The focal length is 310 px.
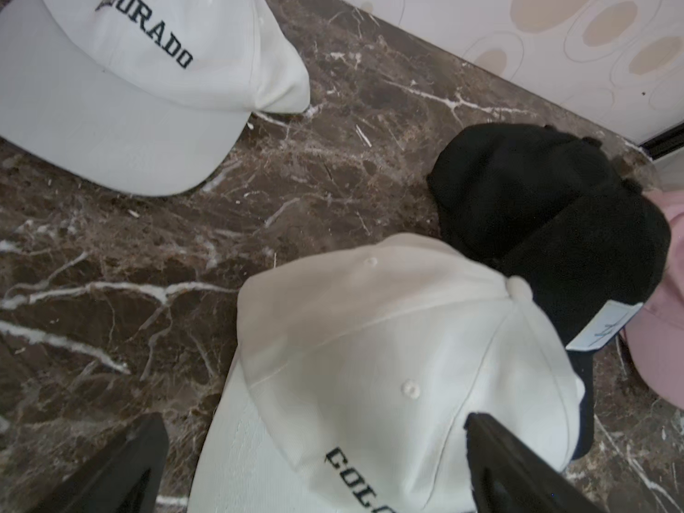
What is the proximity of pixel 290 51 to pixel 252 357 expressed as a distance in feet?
0.748

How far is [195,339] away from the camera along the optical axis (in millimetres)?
196

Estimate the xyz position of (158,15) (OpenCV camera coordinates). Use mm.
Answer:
(-129, -157, 201)

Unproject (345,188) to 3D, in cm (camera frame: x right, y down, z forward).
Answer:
(0.2, -6.0, 29.2)

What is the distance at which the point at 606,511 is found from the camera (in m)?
0.311

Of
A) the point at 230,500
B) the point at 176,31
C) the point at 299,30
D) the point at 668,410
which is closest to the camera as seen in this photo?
the point at 230,500

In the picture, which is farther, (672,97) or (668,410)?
(672,97)

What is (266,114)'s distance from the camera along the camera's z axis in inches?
10.96

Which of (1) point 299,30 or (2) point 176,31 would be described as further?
(1) point 299,30

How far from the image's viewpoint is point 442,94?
1.354 ft

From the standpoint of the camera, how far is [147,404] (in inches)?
6.88

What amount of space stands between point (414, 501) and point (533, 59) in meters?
0.610

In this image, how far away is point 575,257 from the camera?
0.240m

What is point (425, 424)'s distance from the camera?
0.142 m

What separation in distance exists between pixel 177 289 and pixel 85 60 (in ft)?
0.528

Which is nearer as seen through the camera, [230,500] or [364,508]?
[364,508]

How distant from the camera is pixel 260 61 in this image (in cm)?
23.5

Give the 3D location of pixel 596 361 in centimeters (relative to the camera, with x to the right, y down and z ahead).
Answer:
(28.1, 10.9, 37.5)

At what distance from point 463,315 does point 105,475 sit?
0.469 feet

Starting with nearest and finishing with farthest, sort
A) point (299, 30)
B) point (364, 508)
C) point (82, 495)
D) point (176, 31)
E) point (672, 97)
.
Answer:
1. point (82, 495)
2. point (364, 508)
3. point (176, 31)
4. point (299, 30)
5. point (672, 97)

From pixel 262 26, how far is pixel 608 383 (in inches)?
19.11

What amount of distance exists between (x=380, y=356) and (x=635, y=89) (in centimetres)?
71.7

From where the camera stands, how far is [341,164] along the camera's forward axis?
0.300 metres
